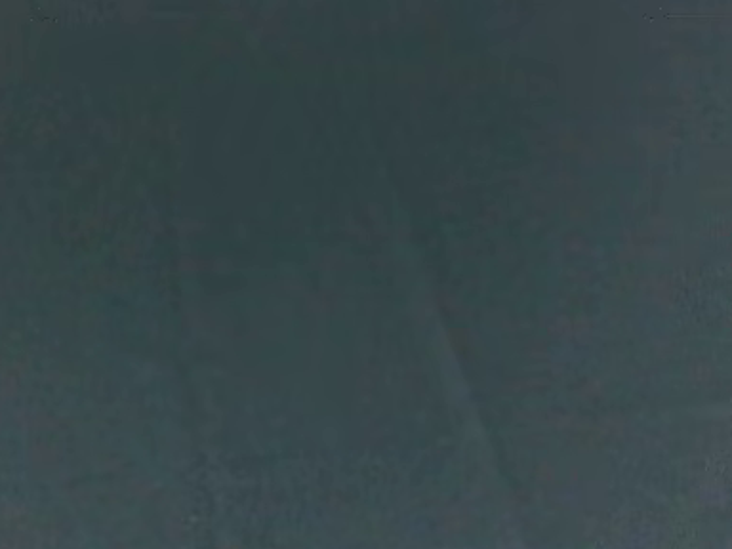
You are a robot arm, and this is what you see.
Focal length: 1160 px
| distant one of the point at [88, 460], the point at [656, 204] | the point at [656, 204] |
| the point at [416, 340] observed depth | 46 centimetres |
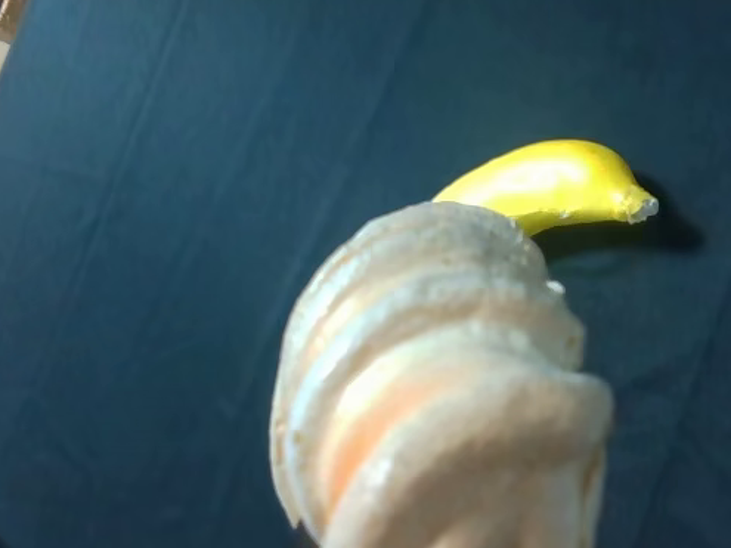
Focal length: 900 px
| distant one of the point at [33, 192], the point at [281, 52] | the point at [33, 192] |
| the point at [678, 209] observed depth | 33 centimetres |
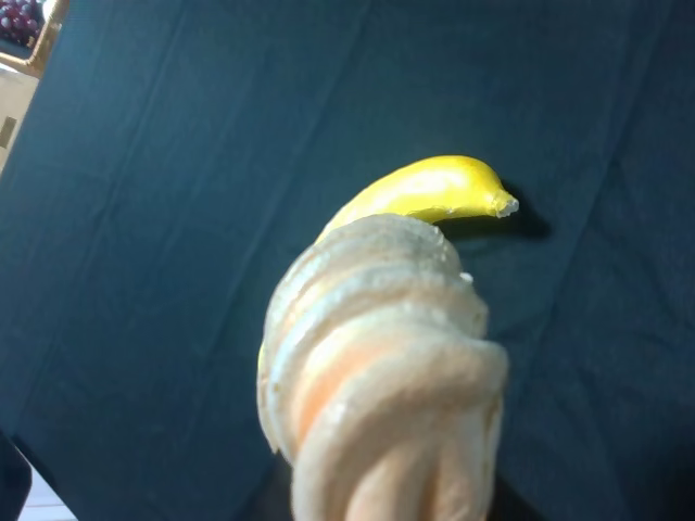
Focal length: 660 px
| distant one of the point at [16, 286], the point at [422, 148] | the point at [16, 286] |
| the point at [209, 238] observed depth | 46 centimetres |
